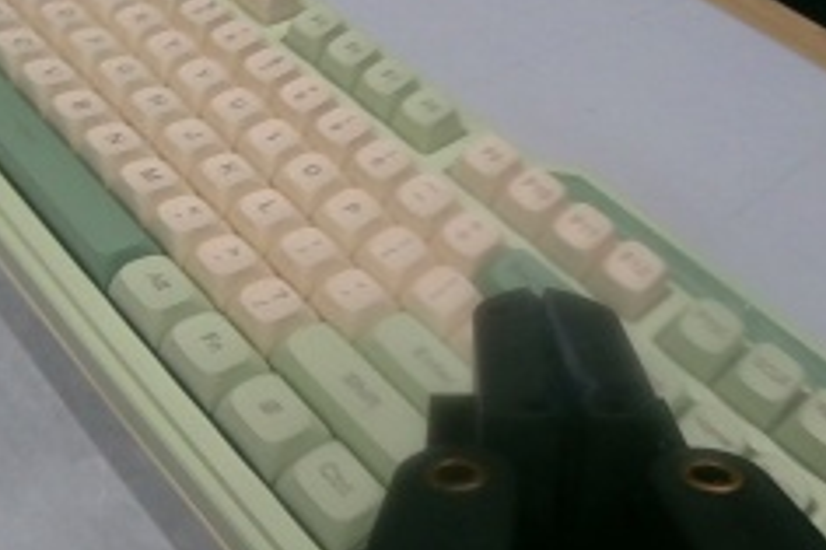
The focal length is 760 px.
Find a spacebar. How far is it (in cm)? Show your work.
Pixel: (36, 159)
Opposite edges: (4, 170), (52, 129)
Size in pixels = √((52 − 4)² + (170 − 129)²) = 63 px
Actual size ≈ 1.7 cm
Depth = focal length × actual size ÷ size in pixels = 760 × 1.7 ÷ 63 = 20.5 cm
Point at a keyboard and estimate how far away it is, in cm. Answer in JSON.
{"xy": [250, 211], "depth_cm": 20.9}
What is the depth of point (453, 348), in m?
0.194
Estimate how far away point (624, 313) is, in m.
0.212
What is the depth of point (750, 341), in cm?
20.6
